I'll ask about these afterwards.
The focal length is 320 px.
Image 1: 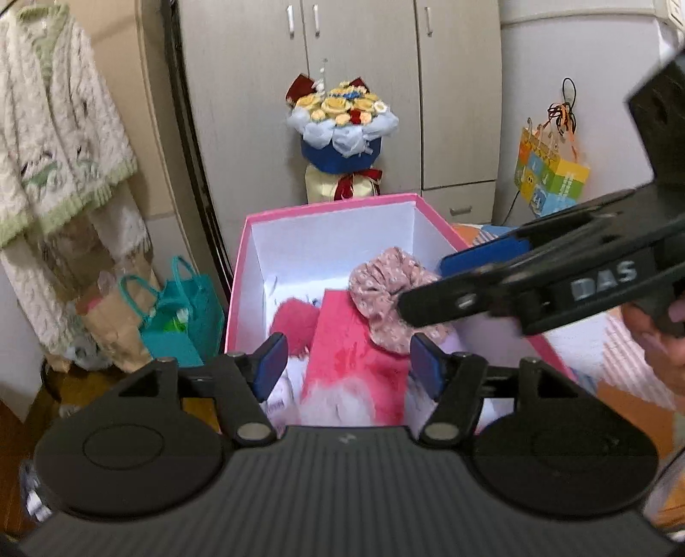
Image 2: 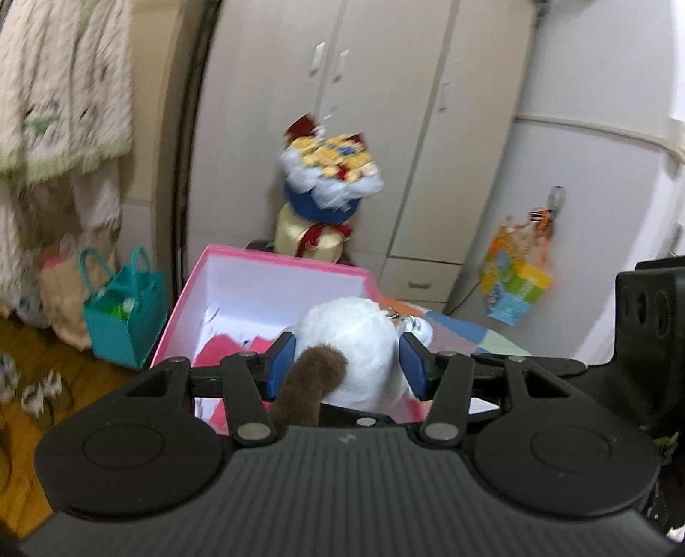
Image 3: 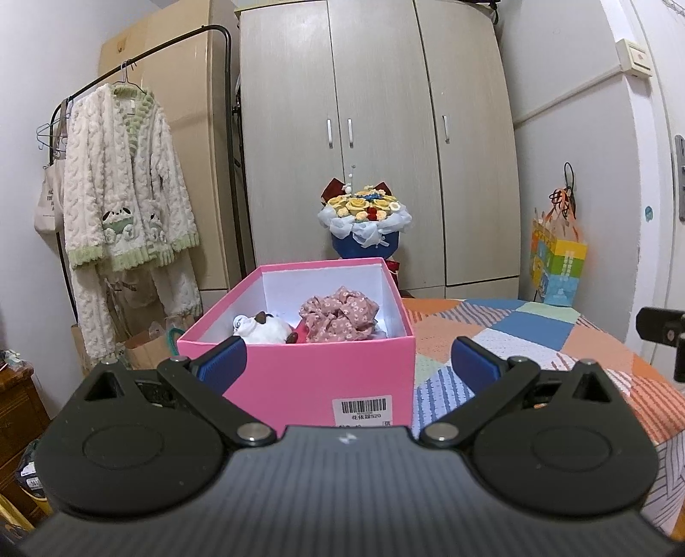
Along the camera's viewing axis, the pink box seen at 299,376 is 24 centimeters out.
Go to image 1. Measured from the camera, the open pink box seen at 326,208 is 36 centimeters away.
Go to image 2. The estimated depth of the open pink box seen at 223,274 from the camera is 37 centimeters.
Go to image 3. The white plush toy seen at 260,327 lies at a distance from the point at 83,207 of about 77 centimeters.
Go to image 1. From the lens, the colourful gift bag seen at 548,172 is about 71 centimeters away.
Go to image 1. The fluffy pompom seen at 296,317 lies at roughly 31 centimeters from the camera.
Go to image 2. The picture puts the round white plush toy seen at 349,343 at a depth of 14 centimeters.
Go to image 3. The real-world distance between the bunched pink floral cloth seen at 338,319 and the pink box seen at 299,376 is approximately 13 centimeters.
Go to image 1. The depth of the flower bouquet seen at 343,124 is 65 centimeters.
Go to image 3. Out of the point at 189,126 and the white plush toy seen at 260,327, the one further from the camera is the point at 189,126.
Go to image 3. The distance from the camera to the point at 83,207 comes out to 67 centimeters.
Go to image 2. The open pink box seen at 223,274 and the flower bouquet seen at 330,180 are 40 centimeters apart.
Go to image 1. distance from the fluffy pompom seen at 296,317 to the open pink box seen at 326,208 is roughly 13 centimeters
